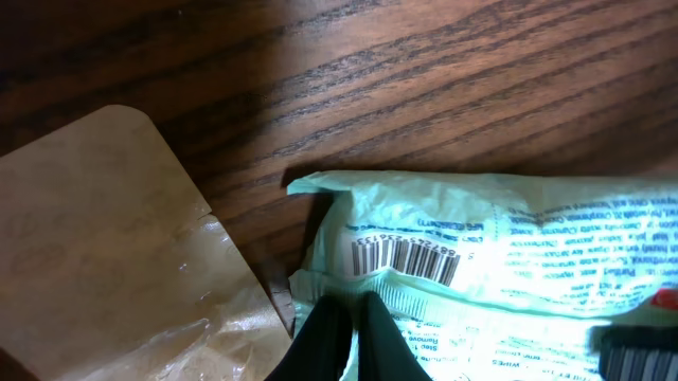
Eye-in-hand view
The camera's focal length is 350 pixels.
Distance of point <610, 156> from the lens?
(A) 0.07 metres (B) 0.26 metres (C) 0.11 metres (D) 0.17 metres
(C)
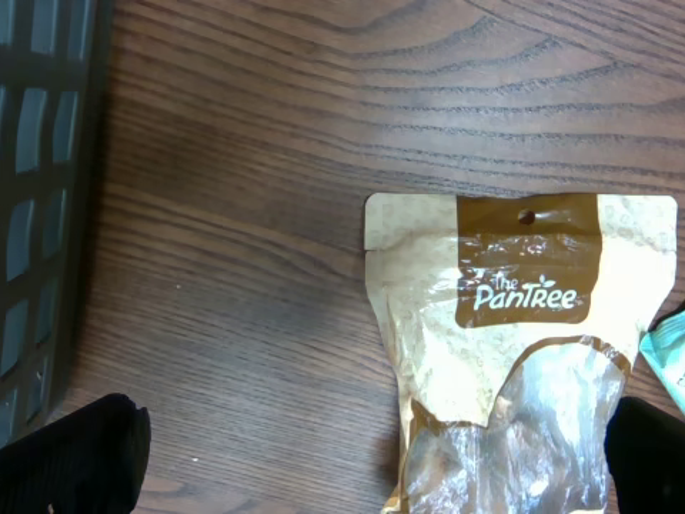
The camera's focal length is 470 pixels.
Distance of point <119, 234> from the lens?
(A) 0.23 metres (B) 0.33 metres
(A)
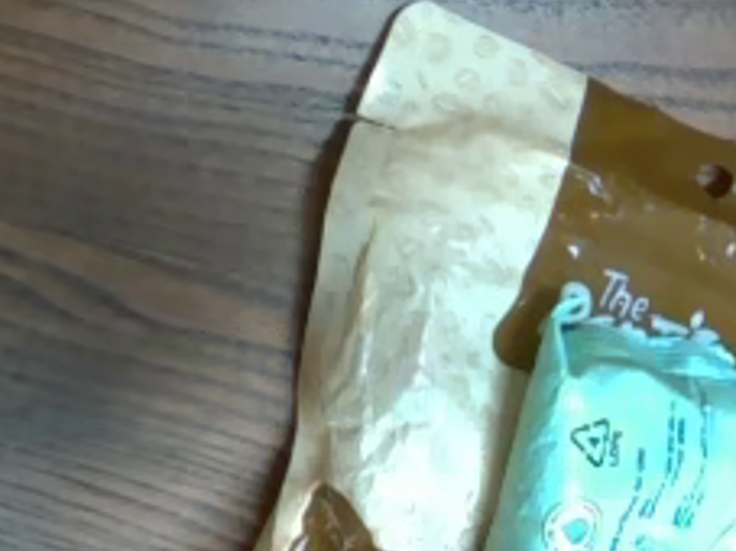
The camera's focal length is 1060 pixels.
Distance of point <24, 273> from the lens?
(A) 0.14 metres (B) 0.22 metres
(B)
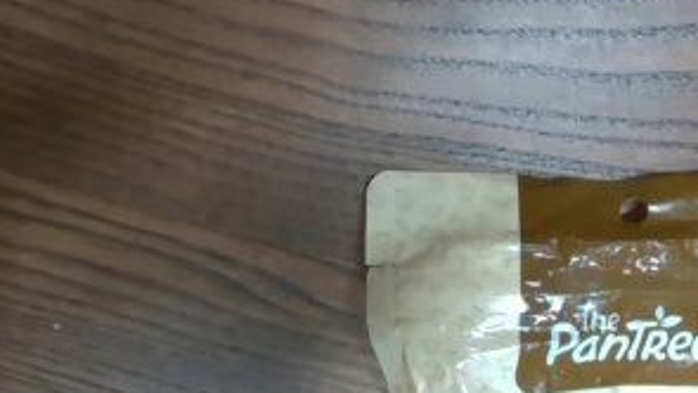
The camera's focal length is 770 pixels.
Distance of point <431, 235> from the lens?
(A) 0.22 metres (B) 0.12 metres (C) 0.07 metres (D) 0.39 metres
(A)
